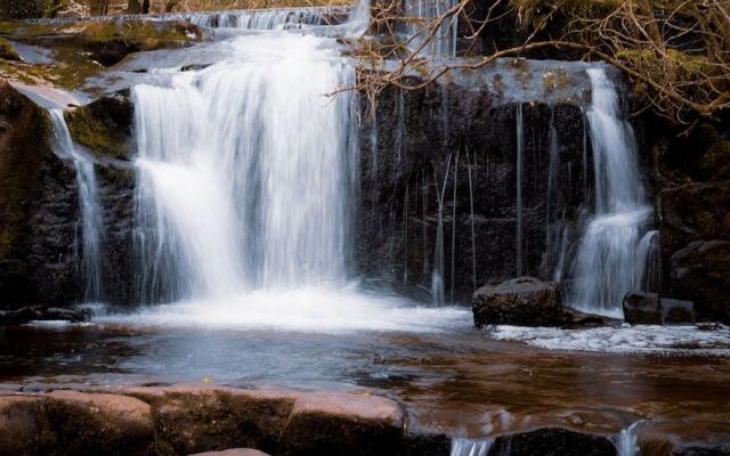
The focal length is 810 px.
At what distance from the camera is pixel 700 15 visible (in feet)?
38.3

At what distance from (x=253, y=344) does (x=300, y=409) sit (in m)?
3.02

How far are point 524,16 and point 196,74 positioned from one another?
19.7ft

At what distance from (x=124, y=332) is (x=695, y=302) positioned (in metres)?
6.55

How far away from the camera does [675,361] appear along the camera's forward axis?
6848 mm

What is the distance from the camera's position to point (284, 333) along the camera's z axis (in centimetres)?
839

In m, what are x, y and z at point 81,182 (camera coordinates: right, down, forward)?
(-3.55, -0.56, 10.19)

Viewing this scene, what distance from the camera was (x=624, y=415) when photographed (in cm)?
470

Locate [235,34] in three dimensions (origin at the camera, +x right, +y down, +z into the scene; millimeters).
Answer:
(-2682, -4006, 16859)

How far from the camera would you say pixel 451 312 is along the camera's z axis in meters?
10.8

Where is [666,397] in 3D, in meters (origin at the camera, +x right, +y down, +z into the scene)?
(1.96, 1.10, 5.28)

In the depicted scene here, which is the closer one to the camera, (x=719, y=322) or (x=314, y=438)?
(x=314, y=438)

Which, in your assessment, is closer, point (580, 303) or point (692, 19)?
point (580, 303)

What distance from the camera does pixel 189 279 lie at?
1065 cm

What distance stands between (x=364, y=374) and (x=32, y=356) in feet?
9.48

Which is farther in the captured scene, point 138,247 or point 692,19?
point 692,19

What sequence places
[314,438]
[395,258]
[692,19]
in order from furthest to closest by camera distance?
[692,19], [395,258], [314,438]

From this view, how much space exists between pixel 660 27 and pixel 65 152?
10.4 m

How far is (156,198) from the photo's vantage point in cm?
1074

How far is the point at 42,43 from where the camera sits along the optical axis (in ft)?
52.4

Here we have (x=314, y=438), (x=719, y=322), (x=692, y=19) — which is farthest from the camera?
(x=692, y=19)

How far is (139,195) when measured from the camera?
10617mm

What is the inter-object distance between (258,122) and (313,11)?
23.3ft
